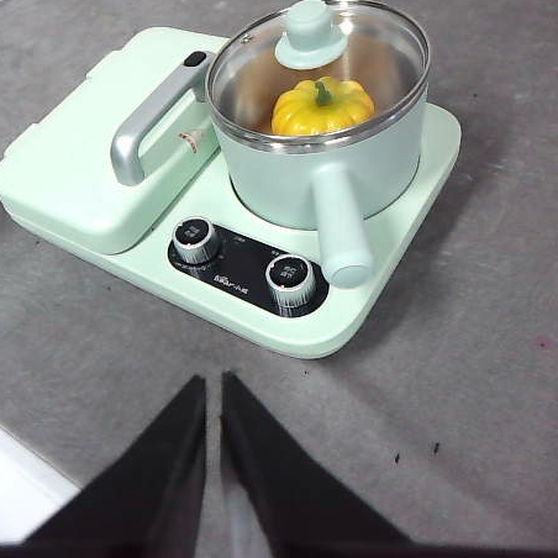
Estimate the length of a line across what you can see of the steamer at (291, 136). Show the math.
Real size ≈ 15.1 cm
Edges: (214, 128), (418, 151)
Size in the image = √((418 − 214)² + (151 − 128)²) = 205 px
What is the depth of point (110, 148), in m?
0.442
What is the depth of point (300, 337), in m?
0.372
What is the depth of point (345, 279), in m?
0.328
